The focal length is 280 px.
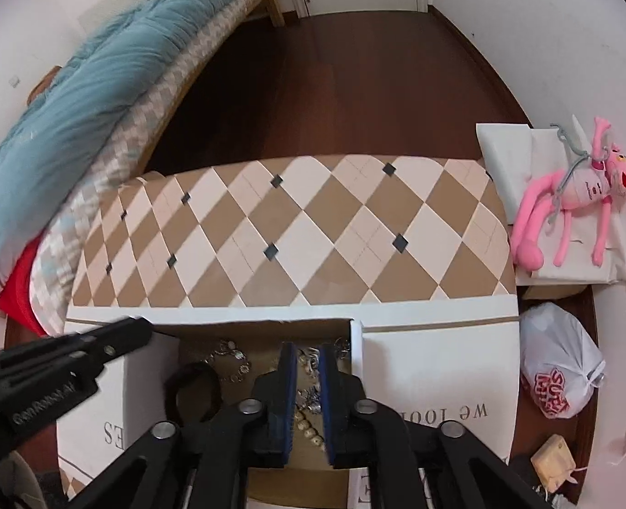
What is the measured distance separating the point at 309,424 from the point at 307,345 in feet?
0.219

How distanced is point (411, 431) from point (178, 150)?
51.07 inches

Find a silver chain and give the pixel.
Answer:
(233, 352)

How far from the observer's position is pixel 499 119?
0.854 m

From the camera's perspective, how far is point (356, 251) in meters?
0.253

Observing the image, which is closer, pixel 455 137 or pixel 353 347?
pixel 353 347

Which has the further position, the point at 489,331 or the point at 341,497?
the point at 489,331

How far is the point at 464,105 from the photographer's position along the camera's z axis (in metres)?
0.905

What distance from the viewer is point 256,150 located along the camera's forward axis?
3.188ft

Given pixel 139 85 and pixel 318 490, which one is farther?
pixel 139 85

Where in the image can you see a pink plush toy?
(573,197)

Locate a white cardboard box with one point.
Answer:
(356,334)

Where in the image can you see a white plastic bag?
(559,361)

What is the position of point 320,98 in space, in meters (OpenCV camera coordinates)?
(0.033, -0.640, 1.031)

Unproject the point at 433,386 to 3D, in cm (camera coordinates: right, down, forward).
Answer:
(9.9, 10.4, 19.4)

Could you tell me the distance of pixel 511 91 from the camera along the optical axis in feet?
2.584

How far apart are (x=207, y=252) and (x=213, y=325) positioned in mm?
125

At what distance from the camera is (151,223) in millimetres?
324

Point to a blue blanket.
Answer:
[80, 105]

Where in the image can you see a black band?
(192, 389)

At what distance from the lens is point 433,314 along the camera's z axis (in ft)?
0.714

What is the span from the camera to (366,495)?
0.540 ft

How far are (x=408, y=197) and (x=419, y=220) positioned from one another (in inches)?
1.07
